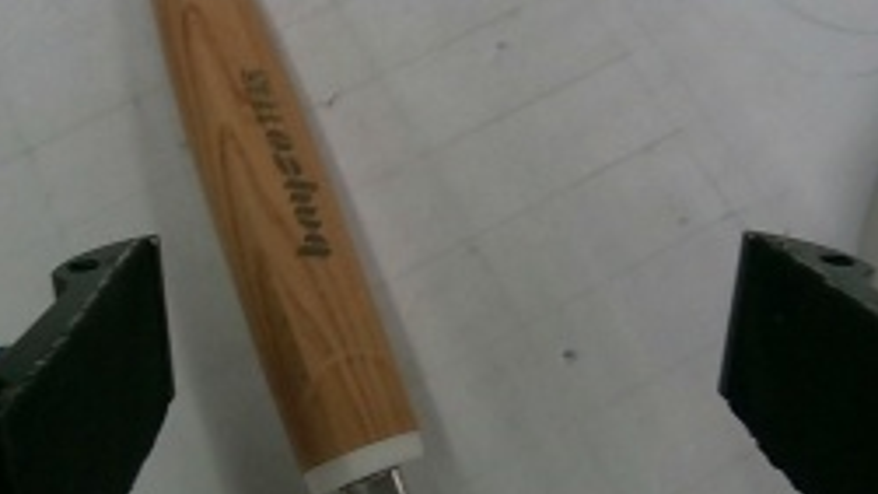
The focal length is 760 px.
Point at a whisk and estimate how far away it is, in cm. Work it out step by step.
Location: (281, 204)
Edge pixels: (242, 308), (361, 264)
Size in pixels = sqrt((361 - 242)**2 + (308 - 264)**2) = 127 px
Real size ~ 2.1 cm
Depth = focal length * real size / size in pixels = 760 * 2.1 / 127 = 12.6 cm
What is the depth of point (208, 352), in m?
0.143
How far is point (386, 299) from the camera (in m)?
0.145
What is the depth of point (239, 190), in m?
0.128
